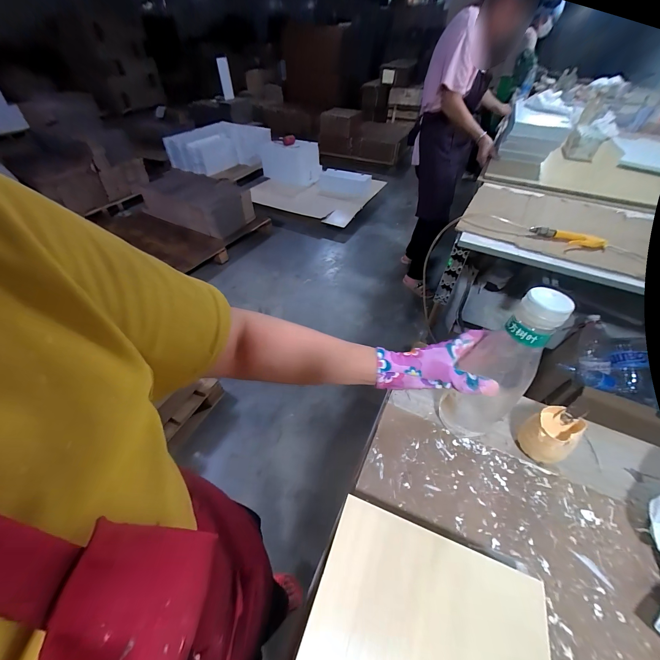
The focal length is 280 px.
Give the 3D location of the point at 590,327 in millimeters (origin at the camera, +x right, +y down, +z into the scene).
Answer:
(1061, -9, 1139)

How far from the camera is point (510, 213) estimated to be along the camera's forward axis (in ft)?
3.612

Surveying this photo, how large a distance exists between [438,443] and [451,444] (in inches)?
0.79

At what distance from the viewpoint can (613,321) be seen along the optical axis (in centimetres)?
110.2

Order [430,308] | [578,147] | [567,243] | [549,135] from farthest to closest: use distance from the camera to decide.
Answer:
[430,308] > [578,147] > [549,135] > [567,243]

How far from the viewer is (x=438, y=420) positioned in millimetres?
429

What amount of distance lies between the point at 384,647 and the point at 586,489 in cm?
32.0

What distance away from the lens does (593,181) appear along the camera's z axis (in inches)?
55.09

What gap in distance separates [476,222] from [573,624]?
93.3cm

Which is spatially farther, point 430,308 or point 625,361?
point 430,308

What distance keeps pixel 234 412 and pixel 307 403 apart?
36.3cm

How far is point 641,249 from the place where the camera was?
951mm

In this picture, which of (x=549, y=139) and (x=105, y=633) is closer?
(x=105, y=633)

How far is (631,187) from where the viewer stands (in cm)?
135.7

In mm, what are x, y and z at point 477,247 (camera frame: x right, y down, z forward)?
(449, -252, 854)

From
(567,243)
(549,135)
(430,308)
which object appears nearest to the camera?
(567,243)

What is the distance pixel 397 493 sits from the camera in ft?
1.173

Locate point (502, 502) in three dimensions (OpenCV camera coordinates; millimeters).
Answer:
(218, 218, 354)

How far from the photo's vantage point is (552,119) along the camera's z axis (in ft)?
4.372

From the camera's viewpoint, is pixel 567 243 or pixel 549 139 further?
pixel 549 139

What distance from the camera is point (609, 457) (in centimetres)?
40.1

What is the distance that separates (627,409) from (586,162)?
3.831ft

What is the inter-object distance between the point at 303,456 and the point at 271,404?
0.330m
